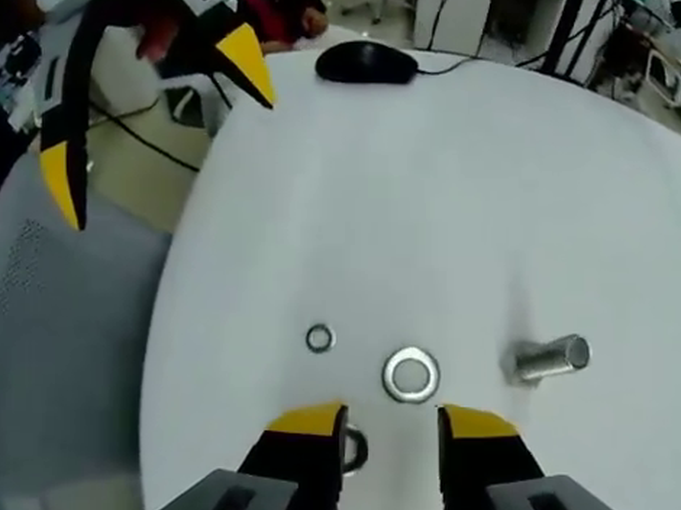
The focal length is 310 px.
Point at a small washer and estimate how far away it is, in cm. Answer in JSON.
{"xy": [407, 354], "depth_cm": 18.2}
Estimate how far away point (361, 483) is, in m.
0.153
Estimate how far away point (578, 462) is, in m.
0.151
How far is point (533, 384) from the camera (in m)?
0.174
